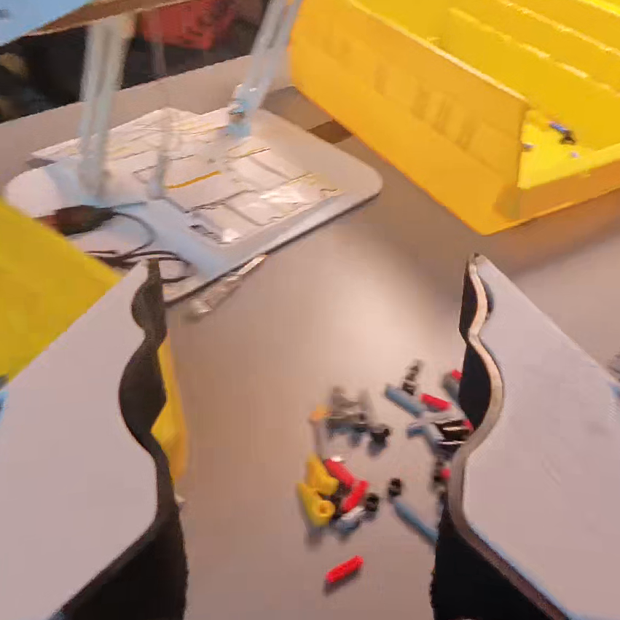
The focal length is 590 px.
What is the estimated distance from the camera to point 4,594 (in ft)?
0.210

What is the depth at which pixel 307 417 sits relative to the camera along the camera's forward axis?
0.936 feet

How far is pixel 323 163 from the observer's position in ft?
1.493

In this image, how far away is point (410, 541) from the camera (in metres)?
0.243

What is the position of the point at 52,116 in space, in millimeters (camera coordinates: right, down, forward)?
(-204, -152, 478)

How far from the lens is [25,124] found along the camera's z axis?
0.465 meters

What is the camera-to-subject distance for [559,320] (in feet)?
1.157

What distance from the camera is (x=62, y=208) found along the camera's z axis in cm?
38.4

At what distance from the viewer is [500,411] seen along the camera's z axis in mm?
89

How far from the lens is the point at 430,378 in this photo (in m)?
0.311
